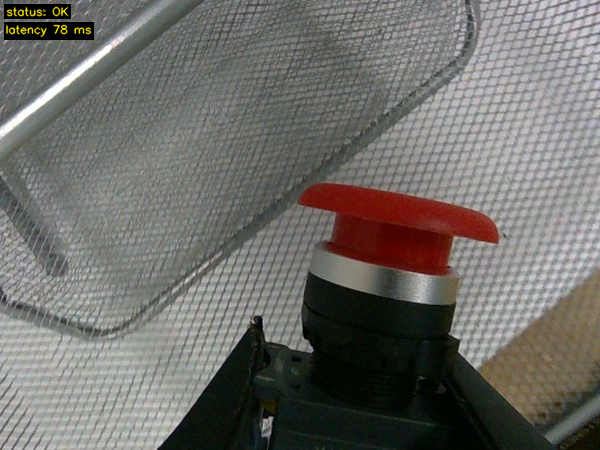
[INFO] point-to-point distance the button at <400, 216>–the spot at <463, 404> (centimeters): 3.4
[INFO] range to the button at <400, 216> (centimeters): 7.4
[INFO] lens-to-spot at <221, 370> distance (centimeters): 8.3
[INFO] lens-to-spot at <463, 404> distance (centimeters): 7.5
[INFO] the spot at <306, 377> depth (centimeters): 8.2
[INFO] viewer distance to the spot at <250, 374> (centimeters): 8.0
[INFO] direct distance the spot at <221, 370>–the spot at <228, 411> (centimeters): 1.2
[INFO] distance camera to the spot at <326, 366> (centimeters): 8.0
